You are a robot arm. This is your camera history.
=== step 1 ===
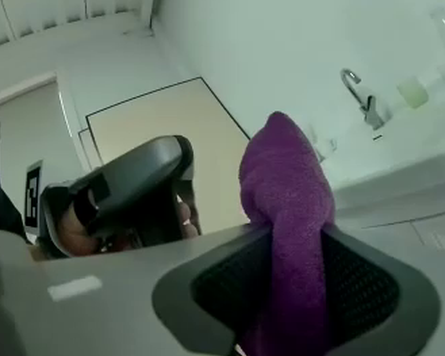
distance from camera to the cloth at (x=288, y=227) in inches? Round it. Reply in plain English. Roughly 4 inches.
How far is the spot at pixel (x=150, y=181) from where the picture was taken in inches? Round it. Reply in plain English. The depth is 6 inches.
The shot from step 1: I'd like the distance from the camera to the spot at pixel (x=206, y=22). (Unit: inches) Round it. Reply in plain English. The spot at pixel (x=206, y=22) sits about 48 inches away.
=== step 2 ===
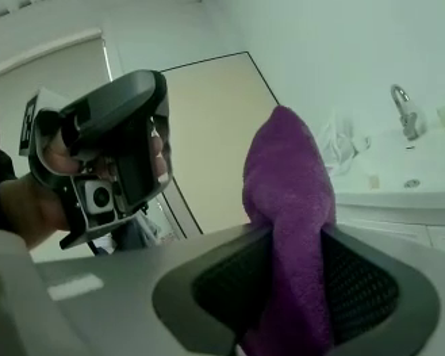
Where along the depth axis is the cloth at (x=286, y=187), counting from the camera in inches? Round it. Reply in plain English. About 4 inches.
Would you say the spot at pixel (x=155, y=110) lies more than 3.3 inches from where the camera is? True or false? true
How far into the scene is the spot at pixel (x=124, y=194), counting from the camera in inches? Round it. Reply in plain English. Approximately 9 inches.
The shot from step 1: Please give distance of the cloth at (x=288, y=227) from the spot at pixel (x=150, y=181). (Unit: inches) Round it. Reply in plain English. I get 4 inches.
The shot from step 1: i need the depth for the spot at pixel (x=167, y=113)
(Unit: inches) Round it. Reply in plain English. I'd estimate 57 inches.
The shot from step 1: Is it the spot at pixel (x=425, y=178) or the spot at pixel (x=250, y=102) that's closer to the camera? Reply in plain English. Going with the spot at pixel (x=425, y=178).
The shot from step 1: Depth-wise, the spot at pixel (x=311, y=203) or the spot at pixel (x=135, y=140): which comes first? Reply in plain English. The nearer one is the spot at pixel (x=311, y=203).
